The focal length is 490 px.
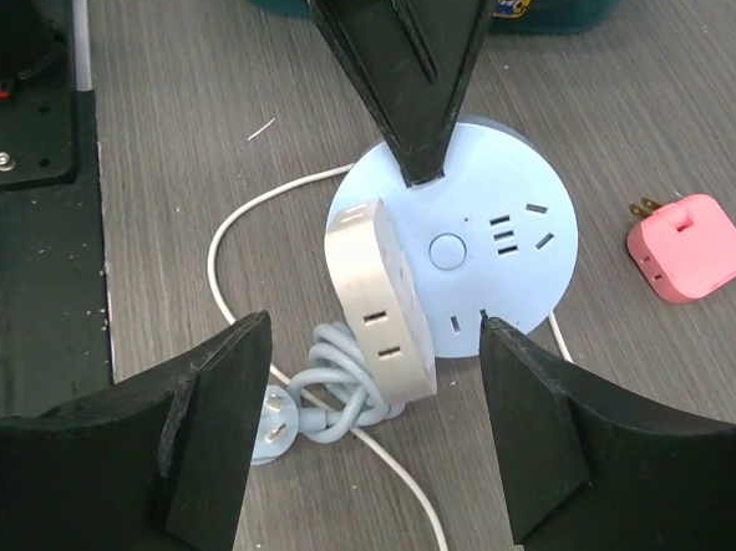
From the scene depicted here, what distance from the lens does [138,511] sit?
0.071 metres

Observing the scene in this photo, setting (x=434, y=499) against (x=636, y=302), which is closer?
(x=434, y=499)

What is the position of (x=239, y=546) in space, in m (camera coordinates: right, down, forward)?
(-0.060, 0.127, 0.229)

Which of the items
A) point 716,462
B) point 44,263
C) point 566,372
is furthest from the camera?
point 44,263

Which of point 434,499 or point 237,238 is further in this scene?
point 237,238

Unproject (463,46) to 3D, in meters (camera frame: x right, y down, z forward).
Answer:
(0.030, -0.073, 0.152)

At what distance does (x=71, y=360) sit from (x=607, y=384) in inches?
10.19

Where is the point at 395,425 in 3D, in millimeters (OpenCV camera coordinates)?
(14, 79, 256)

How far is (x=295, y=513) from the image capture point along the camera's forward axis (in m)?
0.236

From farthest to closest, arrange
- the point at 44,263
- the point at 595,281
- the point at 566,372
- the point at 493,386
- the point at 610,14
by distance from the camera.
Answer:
the point at 610,14 → the point at 595,281 → the point at 44,263 → the point at 493,386 → the point at 566,372

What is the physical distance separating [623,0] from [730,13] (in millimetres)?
96

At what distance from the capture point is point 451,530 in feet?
0.782

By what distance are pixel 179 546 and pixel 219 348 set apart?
0.132 ft

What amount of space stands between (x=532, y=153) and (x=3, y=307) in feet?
0.900

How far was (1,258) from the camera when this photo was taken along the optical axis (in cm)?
27.1

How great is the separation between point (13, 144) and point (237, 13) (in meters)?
0.175

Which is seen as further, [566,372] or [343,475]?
[343,475]

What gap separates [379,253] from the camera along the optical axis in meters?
0.145

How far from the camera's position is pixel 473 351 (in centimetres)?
21.4

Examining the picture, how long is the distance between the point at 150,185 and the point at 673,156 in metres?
0.354

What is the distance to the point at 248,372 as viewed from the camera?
0.128m

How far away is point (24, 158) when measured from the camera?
288 millimetres

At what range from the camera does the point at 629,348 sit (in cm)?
28.1
